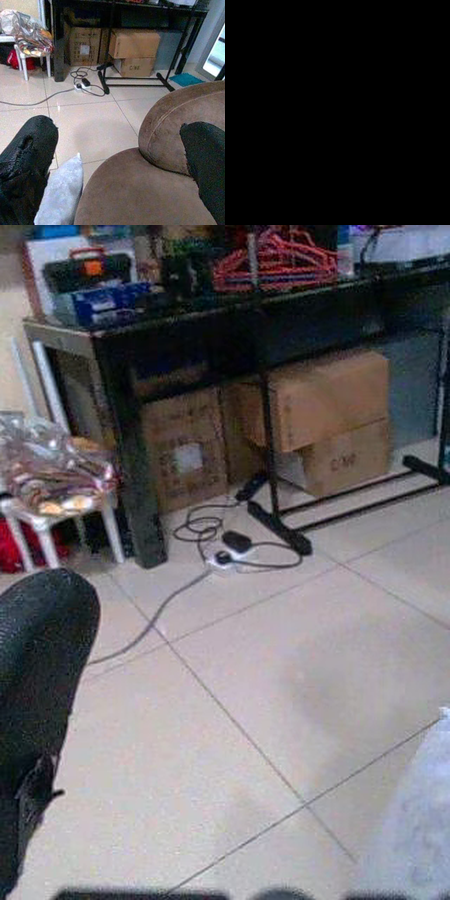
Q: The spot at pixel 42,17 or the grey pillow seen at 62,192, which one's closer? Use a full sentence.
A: Of the grey pillow seen at 62,192 and the spot at pixel 42,17, the one in front from the camera's view is the grey pillow seen at 62,192.
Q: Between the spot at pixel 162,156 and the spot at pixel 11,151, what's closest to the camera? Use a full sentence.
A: The nearer to the camera, of the spot at pixel 162,156 and the spot at pixel 11,151, is the spot at pixel 11,151.
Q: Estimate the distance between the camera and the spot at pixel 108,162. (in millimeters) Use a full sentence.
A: In camera coordinates, the spot at pixel 108,162 has a depth of 669 mm.
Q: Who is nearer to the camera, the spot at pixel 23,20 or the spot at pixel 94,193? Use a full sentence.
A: Out of the spot at pixel 23,20 and the spot at pixel 94,193, closest to the camera is the spot at pixel 94,193.
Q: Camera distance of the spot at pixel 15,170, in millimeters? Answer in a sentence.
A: The camera's distance to the spot at pixel 15,170 comes out to 60 mm.
